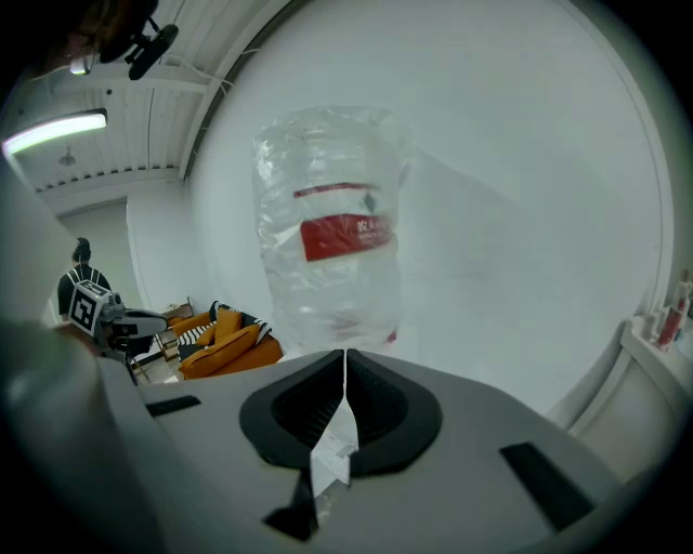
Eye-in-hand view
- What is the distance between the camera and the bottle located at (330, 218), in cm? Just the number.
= 20.6
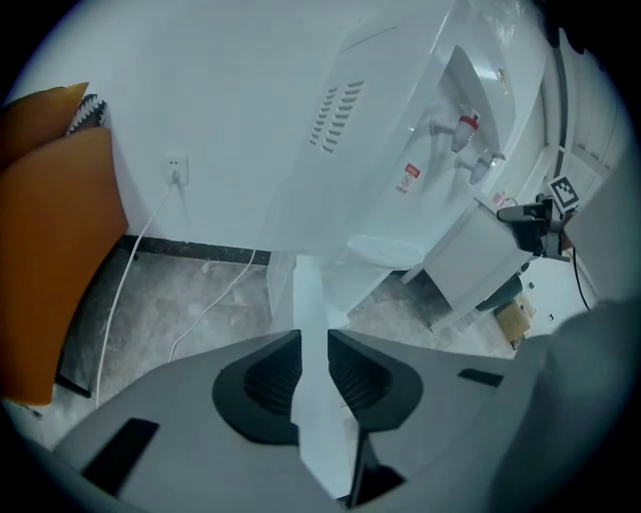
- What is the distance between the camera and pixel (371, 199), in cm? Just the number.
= 18.2
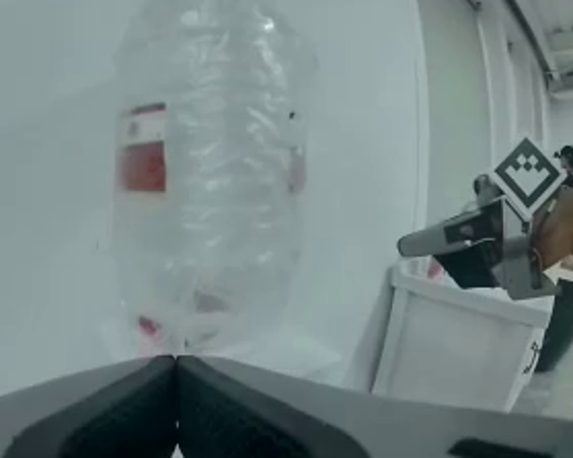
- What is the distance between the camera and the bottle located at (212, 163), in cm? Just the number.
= 30.9
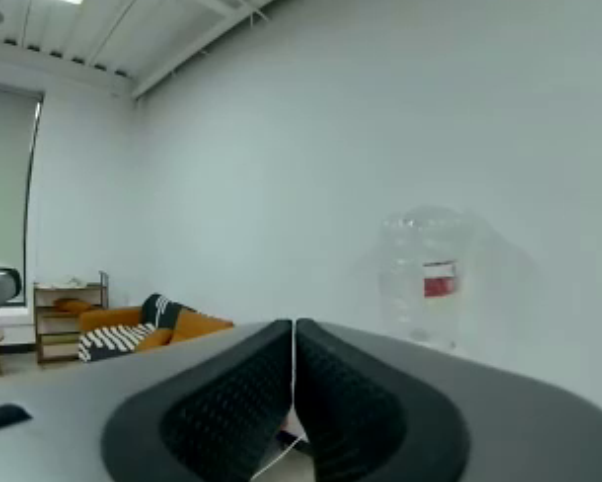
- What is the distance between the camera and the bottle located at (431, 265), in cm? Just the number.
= 82.9
